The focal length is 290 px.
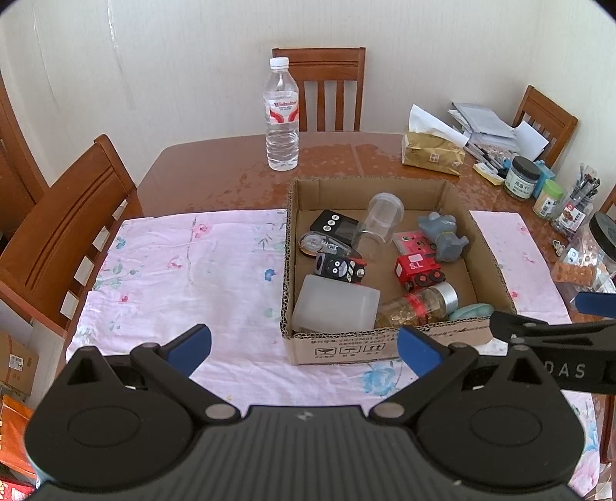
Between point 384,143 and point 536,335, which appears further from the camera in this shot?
point 384,143

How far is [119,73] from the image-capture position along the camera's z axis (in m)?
0.927

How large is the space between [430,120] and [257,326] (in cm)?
48.1

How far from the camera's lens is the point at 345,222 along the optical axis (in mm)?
409

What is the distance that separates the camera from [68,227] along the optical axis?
0.406 metres

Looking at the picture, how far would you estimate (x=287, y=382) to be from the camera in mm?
289

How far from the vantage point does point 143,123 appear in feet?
3.800

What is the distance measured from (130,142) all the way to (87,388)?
1.590 meters

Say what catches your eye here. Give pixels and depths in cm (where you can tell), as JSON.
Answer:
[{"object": "wooden table", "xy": [215, 174], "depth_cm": 54.9}, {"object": "pink floral cloth", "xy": [184, 270], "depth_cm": 38.6}, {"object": "black toy car", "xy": [339, 268], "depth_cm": 30.5}, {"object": "clear cup", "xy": [379, 224]}, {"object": "frosted white container", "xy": [335, 306], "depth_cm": 28.7}, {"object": "silver-capped jar", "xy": [420, 306], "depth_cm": 27.7}]

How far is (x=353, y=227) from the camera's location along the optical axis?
404 millimetres

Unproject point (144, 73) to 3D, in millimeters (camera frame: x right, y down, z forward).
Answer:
(-736, -853, 957)

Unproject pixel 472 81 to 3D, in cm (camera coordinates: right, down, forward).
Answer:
(82.2, -87.2, 102.7)

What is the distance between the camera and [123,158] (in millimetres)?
1287

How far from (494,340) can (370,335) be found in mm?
199

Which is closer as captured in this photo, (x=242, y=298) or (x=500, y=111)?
(x=242, y=298)

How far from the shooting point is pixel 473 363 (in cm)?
7.8

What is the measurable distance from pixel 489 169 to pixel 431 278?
1.396ft

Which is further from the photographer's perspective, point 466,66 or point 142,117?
point 142,117
